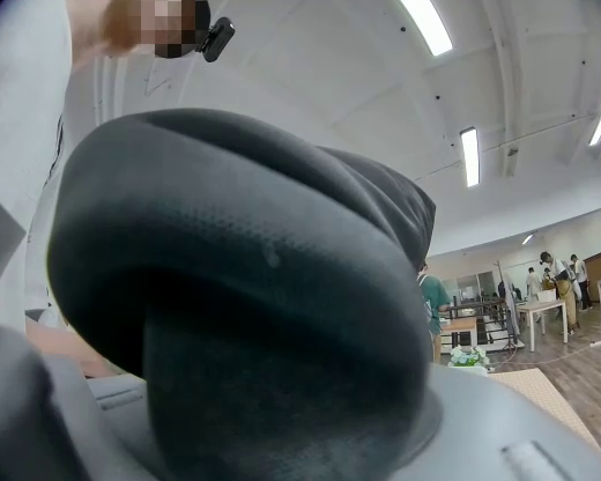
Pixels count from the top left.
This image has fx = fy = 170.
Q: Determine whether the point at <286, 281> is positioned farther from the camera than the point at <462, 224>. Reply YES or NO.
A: NO.
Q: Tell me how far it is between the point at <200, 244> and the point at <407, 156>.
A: 3.55 meters.
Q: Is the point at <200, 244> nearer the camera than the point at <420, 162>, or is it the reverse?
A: The point at <200, 244>.
